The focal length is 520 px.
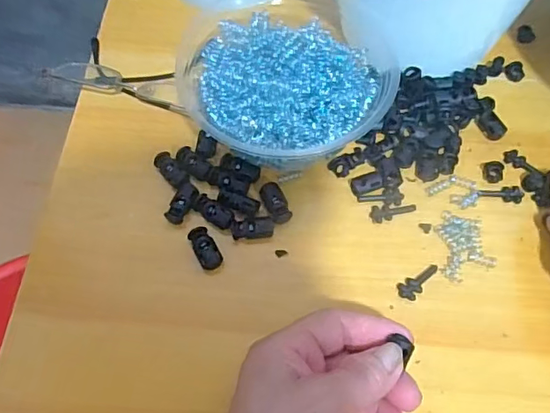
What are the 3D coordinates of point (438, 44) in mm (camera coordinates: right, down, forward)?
(114, -112, 356)

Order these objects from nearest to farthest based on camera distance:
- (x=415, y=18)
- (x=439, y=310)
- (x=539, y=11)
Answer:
(x=439, y=310) → (x=415, y=18) → (x=539, y=11)

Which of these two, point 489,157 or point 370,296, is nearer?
point 370,296

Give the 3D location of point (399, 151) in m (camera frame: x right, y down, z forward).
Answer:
(0.086, -0.038, 0.354)

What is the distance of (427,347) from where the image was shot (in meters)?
0.300

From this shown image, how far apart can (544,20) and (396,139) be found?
163mm

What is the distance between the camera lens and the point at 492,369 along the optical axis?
0.294 metres

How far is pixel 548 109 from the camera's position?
376 millimetres

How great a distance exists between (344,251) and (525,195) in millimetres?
129

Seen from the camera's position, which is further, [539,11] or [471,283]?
[539,11]

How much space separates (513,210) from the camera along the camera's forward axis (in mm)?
339

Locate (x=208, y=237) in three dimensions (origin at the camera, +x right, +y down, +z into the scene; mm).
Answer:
(-42, 19, 324)

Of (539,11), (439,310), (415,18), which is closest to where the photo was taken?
(439,310)

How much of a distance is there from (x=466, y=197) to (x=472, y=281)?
5.8 centimetres

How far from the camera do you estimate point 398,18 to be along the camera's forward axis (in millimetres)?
339

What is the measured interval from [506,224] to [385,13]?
6.26 inches

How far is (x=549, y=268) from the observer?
1.059ft

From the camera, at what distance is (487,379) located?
0.957ft

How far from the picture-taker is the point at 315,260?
326mm

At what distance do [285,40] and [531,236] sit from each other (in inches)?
8.19

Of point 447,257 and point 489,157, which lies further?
point 489,157

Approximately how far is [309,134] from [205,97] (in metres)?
0.071

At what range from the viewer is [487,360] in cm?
29.6
